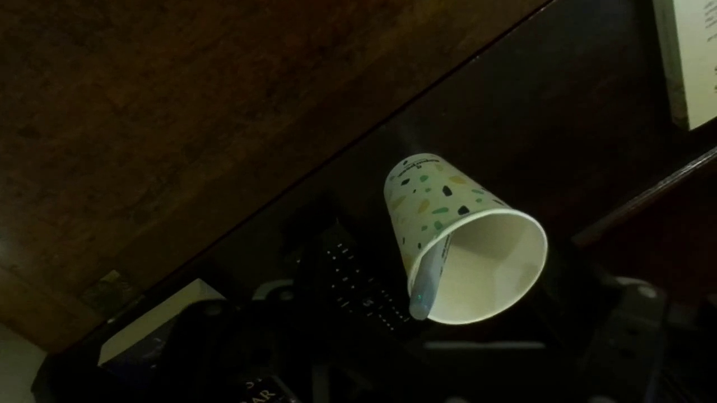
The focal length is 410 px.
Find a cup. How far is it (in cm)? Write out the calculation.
Pixel: (439, 203)
Endpoints: (387, 206), (523, 295)
Span in the image = √((523 − 387)² + (295 − 206)²) = 163 px
Actual span ≈ 11.0 cm
Depth = focal length × actual span / span in the image = 410 × 11.0 / 163 = 27.7 cm
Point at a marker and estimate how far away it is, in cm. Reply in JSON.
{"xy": [424, 290], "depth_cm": 23.8}
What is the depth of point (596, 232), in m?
0.406
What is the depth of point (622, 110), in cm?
34.4
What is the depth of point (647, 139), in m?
0.364
